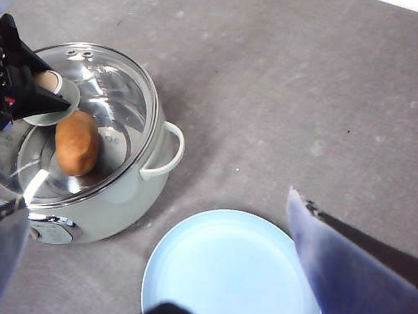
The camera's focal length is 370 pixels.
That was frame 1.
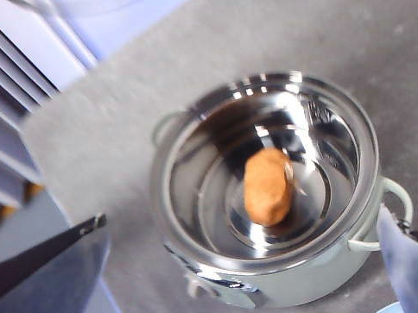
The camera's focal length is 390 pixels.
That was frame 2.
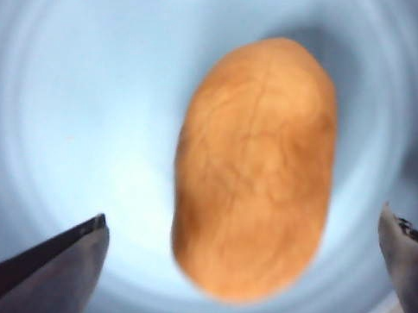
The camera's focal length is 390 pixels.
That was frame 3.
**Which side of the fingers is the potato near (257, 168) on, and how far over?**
right 0.2 centimetres

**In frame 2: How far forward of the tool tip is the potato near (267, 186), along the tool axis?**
~26.4 centimetres

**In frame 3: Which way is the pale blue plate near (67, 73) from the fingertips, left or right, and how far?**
left 7.5 centimetres

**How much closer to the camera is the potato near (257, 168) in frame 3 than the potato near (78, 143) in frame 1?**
35.7 centimetres

